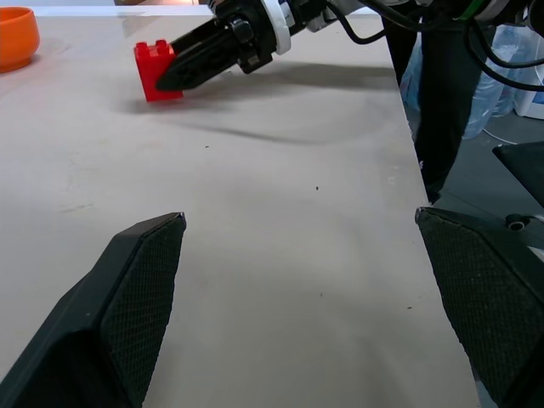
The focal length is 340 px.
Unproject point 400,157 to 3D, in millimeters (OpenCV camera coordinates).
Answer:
(90, -33, 233)

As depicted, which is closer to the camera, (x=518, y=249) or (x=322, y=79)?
(x=518, y=249)

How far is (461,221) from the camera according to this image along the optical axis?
0.082 meters

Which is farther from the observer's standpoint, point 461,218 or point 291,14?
point 291,14

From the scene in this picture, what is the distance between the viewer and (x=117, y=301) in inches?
2.40

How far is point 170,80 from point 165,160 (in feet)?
0.270

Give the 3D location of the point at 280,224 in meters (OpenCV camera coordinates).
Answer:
(0.005, 0.011, 0.185)

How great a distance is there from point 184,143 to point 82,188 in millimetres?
75

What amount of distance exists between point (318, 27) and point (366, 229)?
21.6cm

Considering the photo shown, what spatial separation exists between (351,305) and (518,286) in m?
0.088

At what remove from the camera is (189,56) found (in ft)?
0.845

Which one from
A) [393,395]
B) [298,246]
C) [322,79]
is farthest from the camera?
[322,79]

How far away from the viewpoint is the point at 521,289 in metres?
0.061

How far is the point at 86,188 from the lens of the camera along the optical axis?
8.14 inches

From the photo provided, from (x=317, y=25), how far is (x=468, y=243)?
0.281 meters

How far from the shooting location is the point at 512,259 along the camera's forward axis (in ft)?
0.217

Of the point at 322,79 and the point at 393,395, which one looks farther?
the point at 322,79

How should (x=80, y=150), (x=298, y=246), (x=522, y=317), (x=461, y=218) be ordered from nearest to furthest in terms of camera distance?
(x=522, y=317)
(x=461, y=218)
(x=298, y=246)
(x=80, y=150)

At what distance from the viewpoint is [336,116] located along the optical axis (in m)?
0.278

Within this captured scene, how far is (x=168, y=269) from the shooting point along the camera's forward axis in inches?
3.48

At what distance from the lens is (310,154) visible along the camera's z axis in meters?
0.237

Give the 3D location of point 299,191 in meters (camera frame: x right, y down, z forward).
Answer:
(0.017, -0.008, 0.206)

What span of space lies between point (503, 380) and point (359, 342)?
0.071 metres
